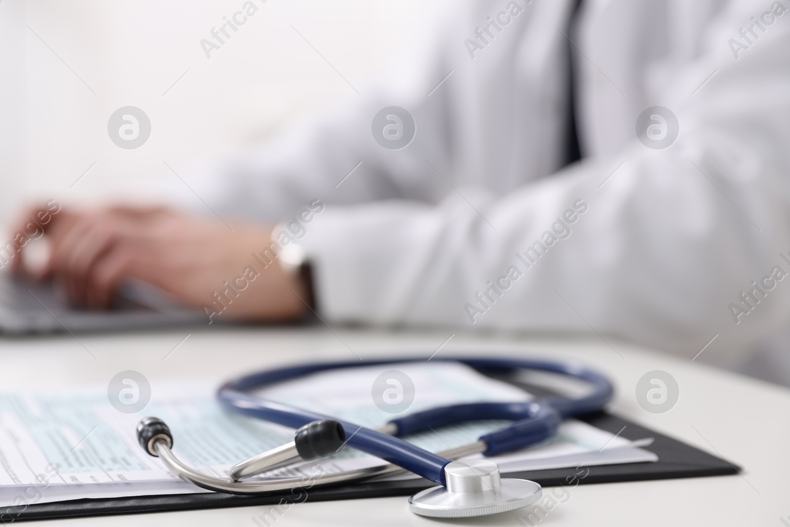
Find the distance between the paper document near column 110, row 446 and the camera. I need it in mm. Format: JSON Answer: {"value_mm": 482}
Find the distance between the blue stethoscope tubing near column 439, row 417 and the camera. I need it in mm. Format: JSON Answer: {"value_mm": 509}
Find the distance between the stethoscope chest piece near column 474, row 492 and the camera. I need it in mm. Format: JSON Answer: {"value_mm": 416}
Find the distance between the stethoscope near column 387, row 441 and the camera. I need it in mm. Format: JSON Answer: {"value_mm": 443}
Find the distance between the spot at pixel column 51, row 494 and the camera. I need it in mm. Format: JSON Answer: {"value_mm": 428}
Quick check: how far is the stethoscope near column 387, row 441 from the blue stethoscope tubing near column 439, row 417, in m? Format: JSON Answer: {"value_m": 0.071}
